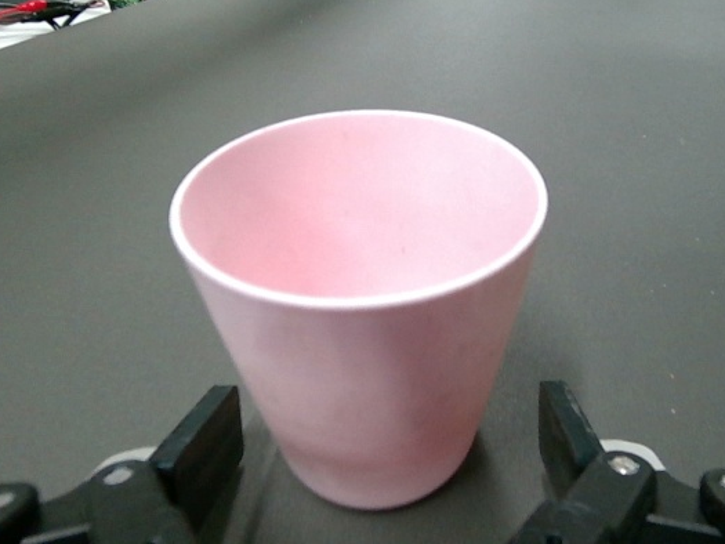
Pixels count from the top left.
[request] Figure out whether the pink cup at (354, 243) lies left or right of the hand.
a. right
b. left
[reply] b. left
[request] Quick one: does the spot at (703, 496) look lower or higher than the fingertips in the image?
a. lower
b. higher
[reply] a. lower
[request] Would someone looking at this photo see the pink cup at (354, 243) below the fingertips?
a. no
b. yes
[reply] a. no
